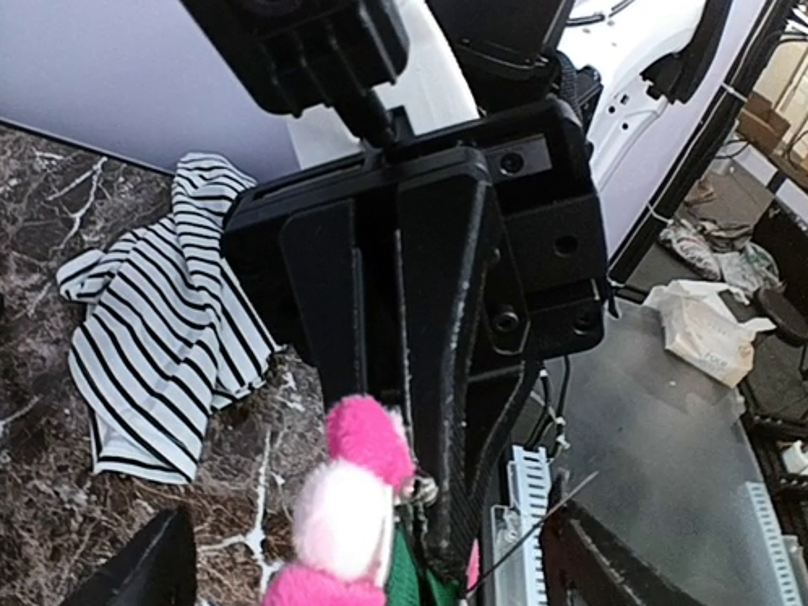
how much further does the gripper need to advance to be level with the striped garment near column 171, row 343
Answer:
32 cm
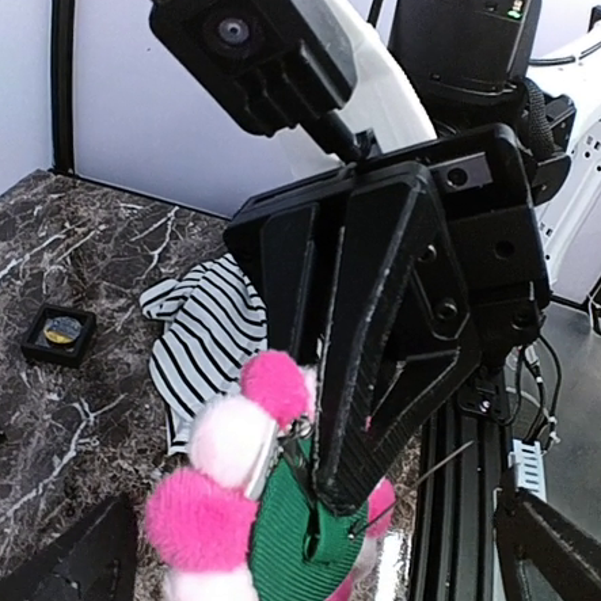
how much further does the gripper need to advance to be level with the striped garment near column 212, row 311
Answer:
38 cm
